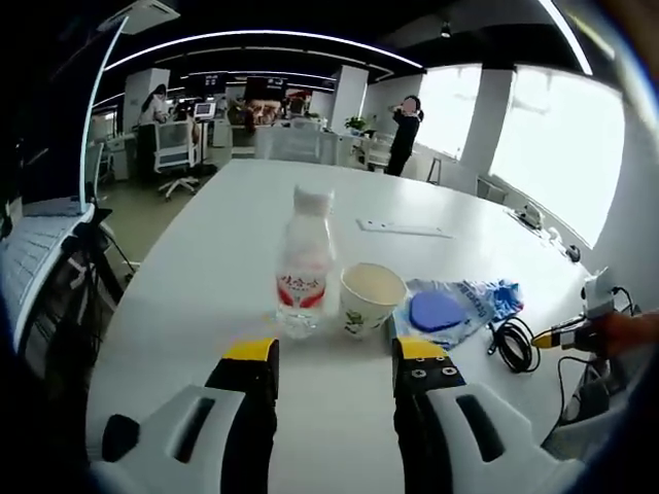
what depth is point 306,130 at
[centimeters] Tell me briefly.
In camera coordinates, point 306,130 has a depth of 97.1 cm.

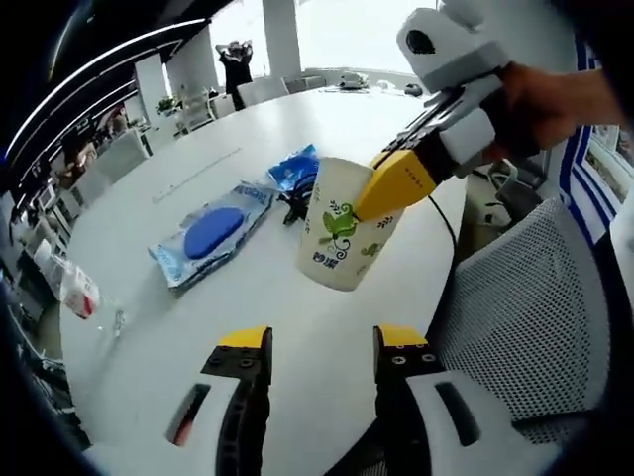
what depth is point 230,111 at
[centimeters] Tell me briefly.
In camera coordinates, point 230,111 has a depth of 272.7 cm.

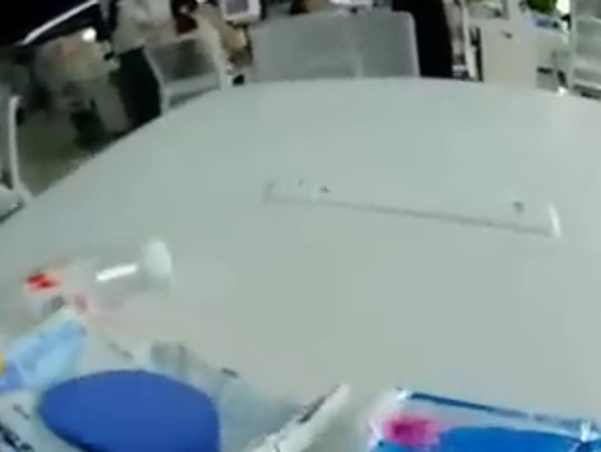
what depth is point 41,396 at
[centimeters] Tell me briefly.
In camera coordinates, point 41,396 has a depth of 17.4 cm.

